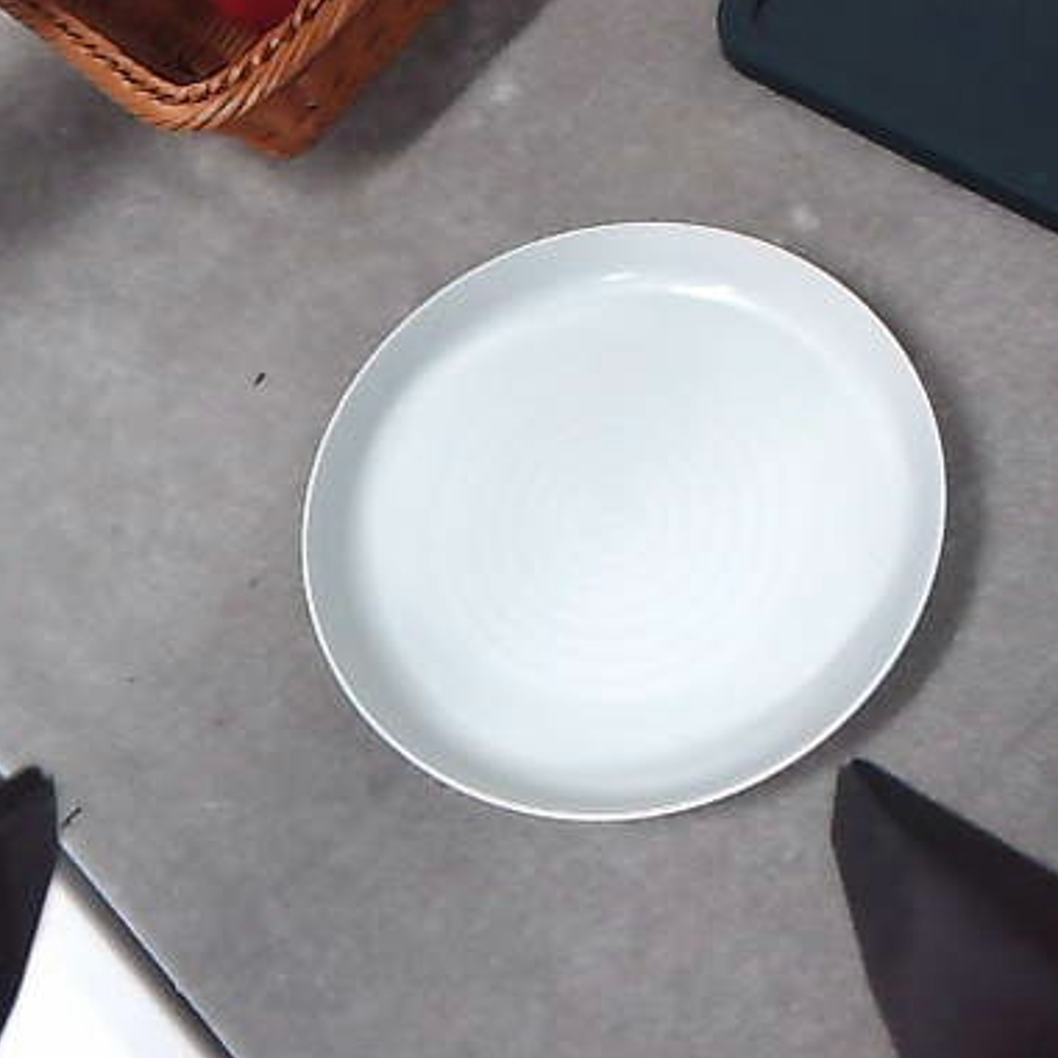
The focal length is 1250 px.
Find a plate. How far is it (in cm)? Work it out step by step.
Position in the image: (625, 527)
Opposite edges: (304, 520), (942, 520)
Size in the image = 942 - 304 = 638 px
Real size ≈ 18.5 cm
Depth = focal length · real size / size in the image = 1250 · 18.5 / 638 = 36.2 cm
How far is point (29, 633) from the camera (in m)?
0.431
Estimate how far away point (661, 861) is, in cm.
33.5
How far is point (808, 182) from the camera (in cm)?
40.2
